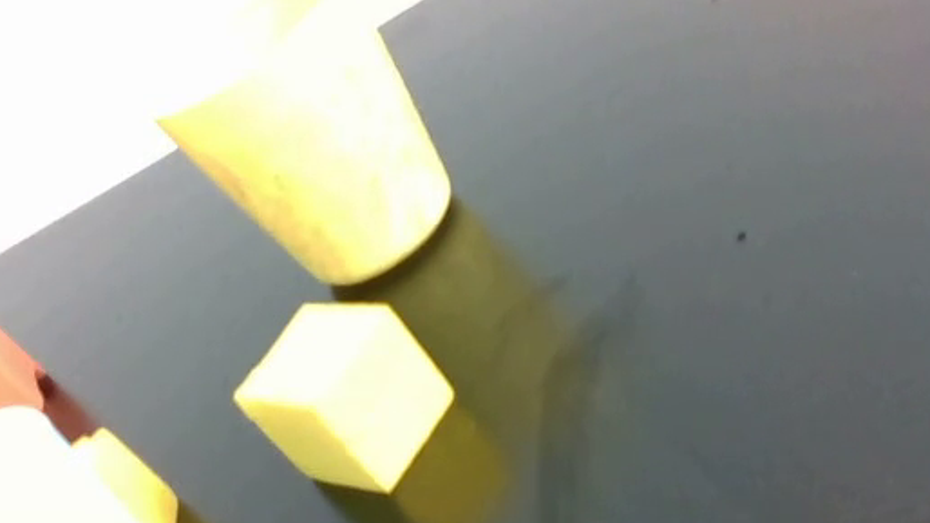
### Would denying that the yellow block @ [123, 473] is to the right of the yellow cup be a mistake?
no

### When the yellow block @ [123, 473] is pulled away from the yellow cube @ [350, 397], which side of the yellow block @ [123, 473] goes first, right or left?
left

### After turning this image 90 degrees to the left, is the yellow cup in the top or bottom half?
bottom

